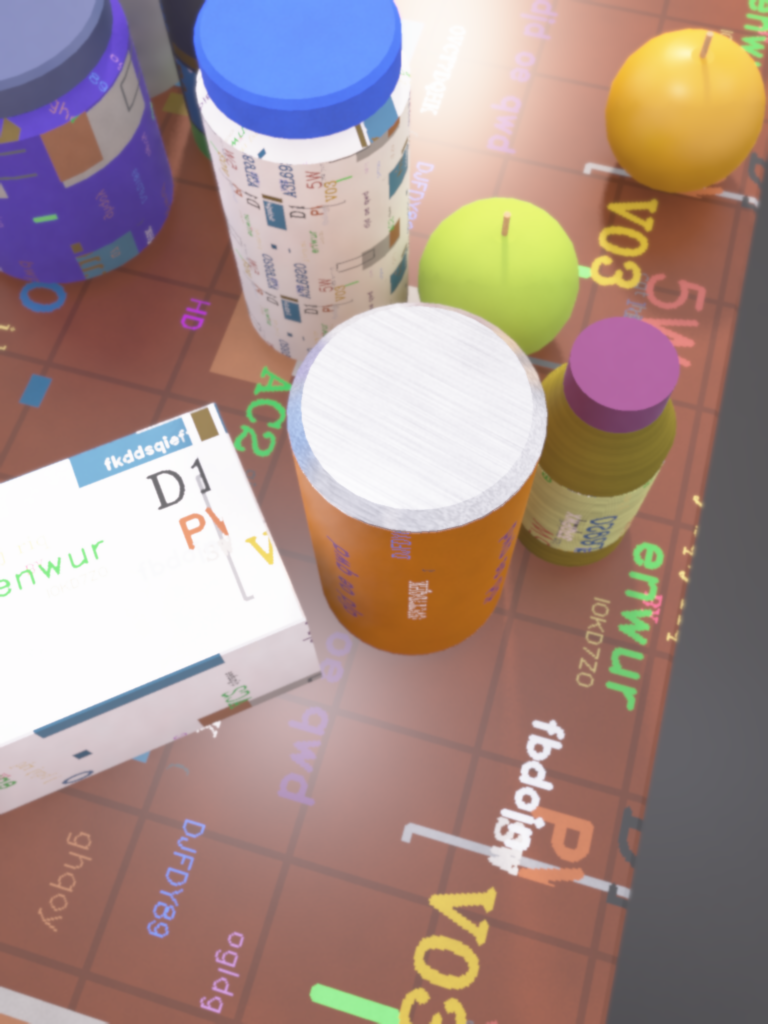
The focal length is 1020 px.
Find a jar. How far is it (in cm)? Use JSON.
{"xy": [309, 157], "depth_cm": 29.4}
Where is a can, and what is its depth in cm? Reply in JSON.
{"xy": [415, 470], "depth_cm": 24.9}
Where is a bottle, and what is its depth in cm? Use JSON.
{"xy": [601, 440], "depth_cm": 29.1}
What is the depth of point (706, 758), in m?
1.260
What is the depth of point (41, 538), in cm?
30.1
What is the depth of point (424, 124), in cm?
45.0
